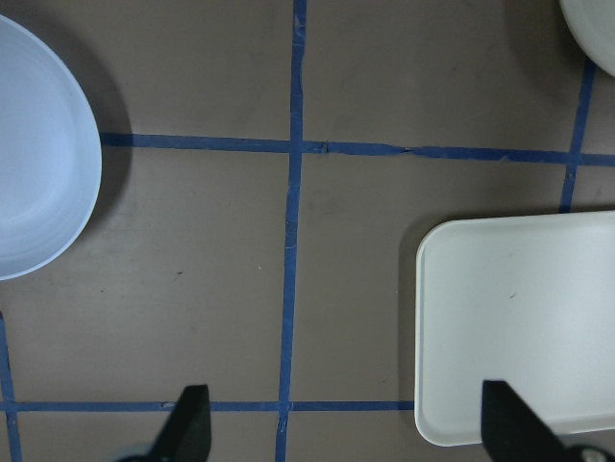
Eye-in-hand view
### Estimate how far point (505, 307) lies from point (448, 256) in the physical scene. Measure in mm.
76 mm

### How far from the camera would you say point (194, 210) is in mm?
367 mm

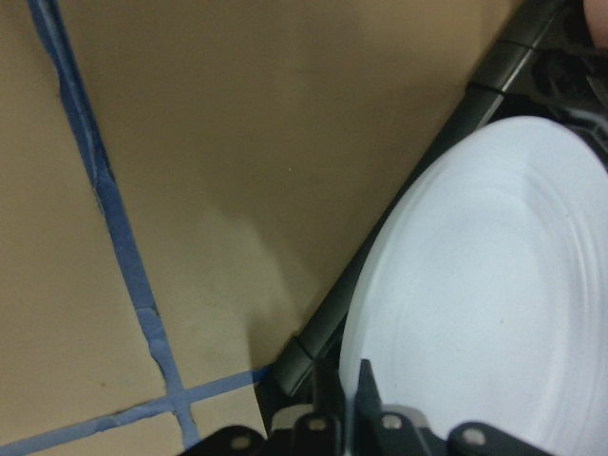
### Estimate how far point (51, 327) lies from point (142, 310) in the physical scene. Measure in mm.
39 mm

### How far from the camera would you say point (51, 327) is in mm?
197 mm

